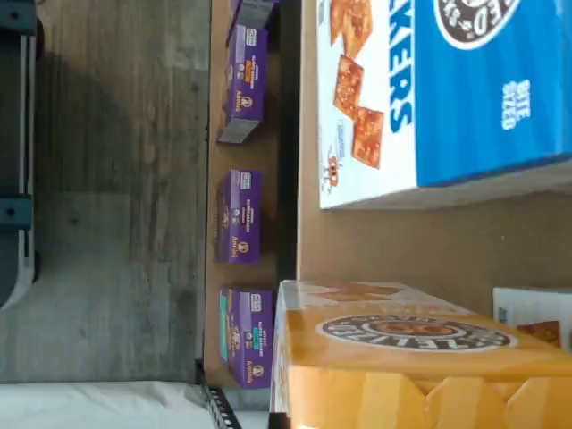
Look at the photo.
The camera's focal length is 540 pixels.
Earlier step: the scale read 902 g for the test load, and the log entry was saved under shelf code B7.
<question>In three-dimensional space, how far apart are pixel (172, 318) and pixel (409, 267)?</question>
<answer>0.743 m</answer>
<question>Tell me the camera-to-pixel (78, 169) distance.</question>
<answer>0.991 m</answer>
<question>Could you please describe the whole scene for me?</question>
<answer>The view looks down on several small purple boxes standing in a line on a narrow brown surface, with a grey wood-look floor to the left. On the right, a large blue and white cracker box and an orange box rest on another brown surface. Part of a dark frame is visible along the left edge, and some white material lies at the bottom left.</answer>
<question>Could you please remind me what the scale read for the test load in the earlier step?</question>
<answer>902 g.</answer>
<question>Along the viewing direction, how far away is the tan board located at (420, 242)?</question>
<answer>0.360 m</answer>
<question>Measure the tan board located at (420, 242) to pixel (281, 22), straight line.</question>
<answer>0.193 m</answer>
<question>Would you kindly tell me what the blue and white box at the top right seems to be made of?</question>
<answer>Thin cardboard.</answer>
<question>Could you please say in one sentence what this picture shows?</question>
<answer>It shows a close view of packaged food boxes, including purple, orange and blue ones, on brown surfaces above a grey wood-look floor.</answer>
